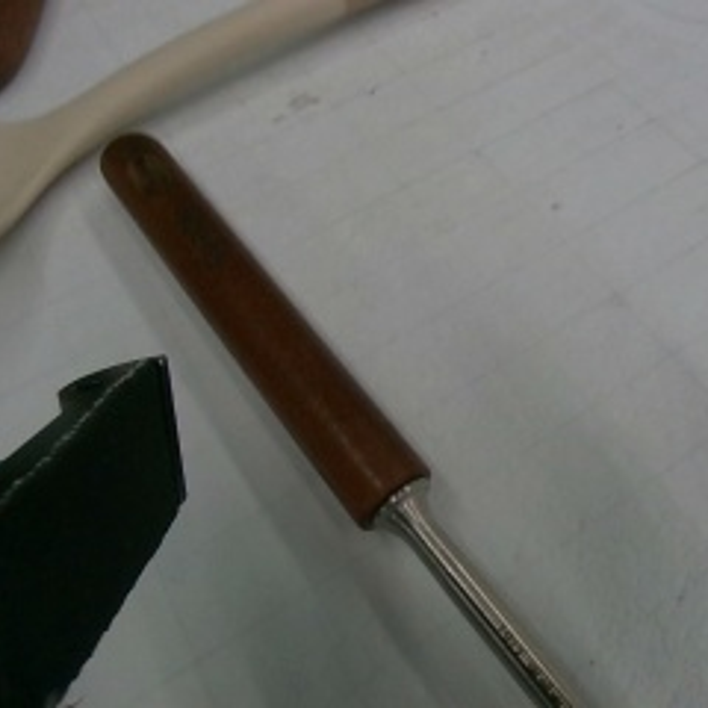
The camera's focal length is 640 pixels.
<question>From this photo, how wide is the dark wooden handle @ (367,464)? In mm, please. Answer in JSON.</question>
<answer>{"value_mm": 17}</answer>
